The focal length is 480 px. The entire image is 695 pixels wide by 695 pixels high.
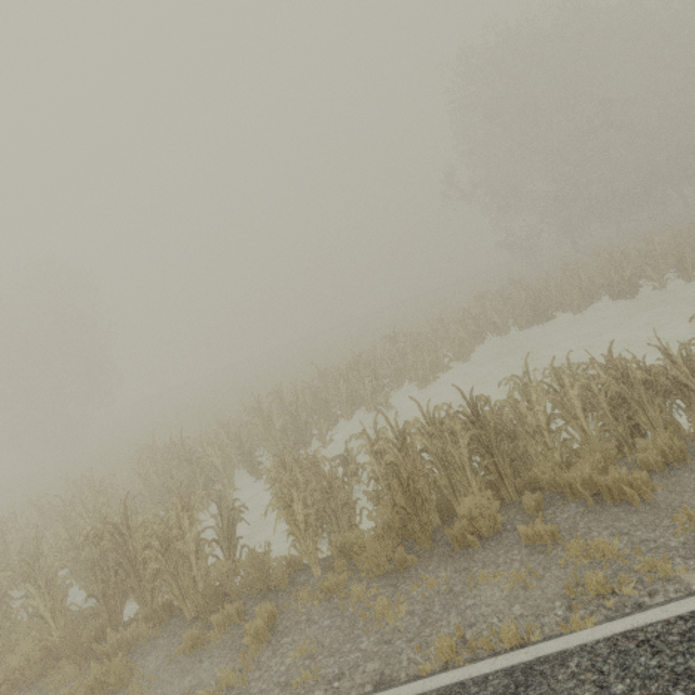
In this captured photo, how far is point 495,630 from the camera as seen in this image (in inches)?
214

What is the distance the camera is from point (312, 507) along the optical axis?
31.5 feet

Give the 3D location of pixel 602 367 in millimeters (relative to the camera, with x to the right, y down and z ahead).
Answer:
(4808, 341, 9410)

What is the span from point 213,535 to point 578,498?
8619 mm

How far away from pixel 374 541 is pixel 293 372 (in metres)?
24.0

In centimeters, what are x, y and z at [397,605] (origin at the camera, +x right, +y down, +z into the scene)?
(61, 328, 644)

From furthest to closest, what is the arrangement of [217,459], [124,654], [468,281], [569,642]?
1. [468,281]
2. [217,459]
3. [124,654]
4. [569,642]

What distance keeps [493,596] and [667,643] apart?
1.88 m

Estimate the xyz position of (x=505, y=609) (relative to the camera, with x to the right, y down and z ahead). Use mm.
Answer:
(1757, 2925, 5720)

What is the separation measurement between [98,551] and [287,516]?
11.5ft

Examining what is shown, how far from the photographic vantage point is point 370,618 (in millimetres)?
6373

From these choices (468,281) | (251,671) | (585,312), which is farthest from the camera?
(468,281)

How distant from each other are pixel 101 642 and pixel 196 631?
1.69m

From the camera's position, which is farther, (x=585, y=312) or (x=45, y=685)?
(x=585, y=312)

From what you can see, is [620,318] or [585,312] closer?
[620,318]

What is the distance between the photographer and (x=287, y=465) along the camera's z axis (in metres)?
10.4

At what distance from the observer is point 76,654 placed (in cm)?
794

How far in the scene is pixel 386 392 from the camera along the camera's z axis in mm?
16218

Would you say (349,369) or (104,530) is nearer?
(104,530)

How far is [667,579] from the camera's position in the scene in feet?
17.4
